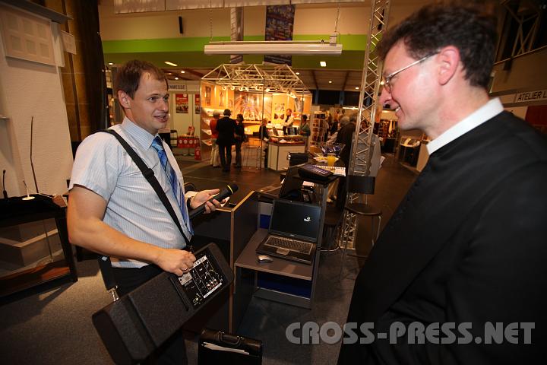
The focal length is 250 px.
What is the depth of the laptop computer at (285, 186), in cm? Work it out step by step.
Edge pixels: (259, 190), (301, 190)
Real size ≈ 36.7 cm
Size in pixels = 301 - 259 = 42 px
Depth = focal length * real size / size in pixels = 250 * 36.7 / 42 = 218.5 cm
